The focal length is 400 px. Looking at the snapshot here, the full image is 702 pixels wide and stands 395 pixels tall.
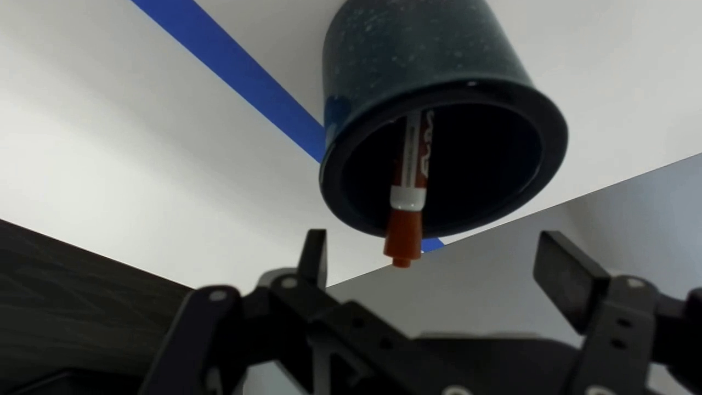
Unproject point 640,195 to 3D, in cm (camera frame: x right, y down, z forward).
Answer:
(66.7, -0.8, 93.9)

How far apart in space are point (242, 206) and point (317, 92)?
0.13m

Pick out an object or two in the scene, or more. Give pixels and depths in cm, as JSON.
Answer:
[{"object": "mug", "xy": [417, 50], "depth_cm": 14.8}, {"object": "marker", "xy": [408, 199], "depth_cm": 18.7}]

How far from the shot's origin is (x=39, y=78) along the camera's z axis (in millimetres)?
217

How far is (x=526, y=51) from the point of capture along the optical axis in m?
0.23

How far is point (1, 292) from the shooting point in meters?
1.84

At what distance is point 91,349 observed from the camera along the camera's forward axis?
2531 mm

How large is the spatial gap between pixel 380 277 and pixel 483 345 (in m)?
1.20

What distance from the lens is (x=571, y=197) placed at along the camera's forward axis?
0.35 m

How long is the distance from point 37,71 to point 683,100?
1.274 ft

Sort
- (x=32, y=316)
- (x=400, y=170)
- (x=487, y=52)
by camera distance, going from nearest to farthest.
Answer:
(x=487, y=52), (x=400, y=170), (x=32, y=316)

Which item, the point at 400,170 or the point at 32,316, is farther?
the point at 32,316

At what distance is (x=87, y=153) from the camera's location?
263 mm

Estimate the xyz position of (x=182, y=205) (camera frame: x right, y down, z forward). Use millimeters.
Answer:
(-134, 5, 316)

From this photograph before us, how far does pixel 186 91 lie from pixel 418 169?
142 millimetres

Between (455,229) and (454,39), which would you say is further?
(455,229)

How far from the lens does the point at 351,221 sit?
0.19m

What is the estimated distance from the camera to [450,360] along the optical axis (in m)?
0.09
